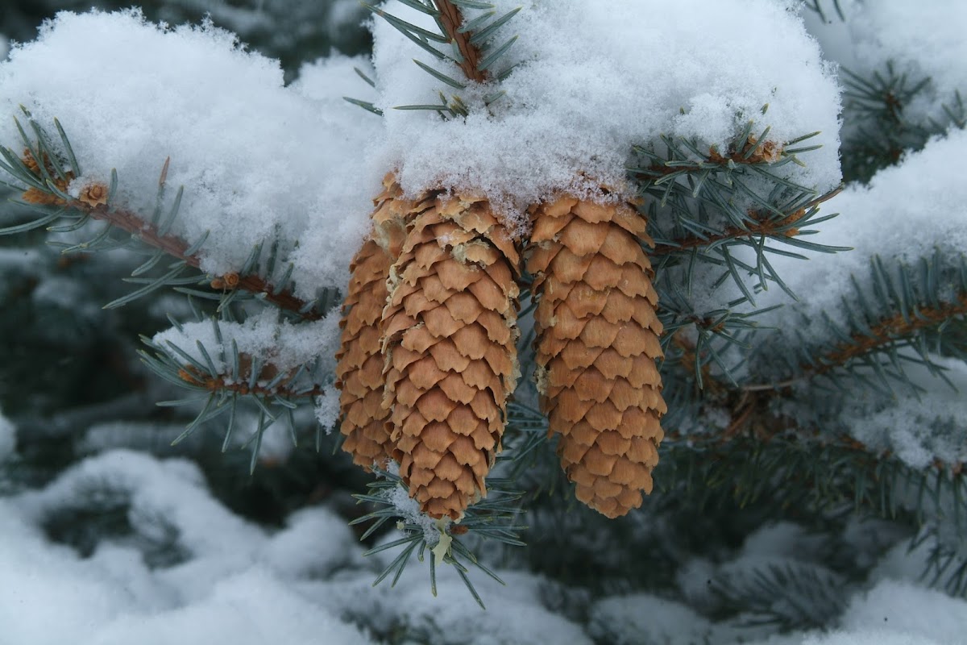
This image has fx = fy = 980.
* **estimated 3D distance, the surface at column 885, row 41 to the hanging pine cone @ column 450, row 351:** 22 cm
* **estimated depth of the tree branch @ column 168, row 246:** 28 cm
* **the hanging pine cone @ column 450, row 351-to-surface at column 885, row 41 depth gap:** 11 cm
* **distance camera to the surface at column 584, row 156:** 25 cm
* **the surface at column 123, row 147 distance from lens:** 27 cm
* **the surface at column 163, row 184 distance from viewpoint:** 28 cm
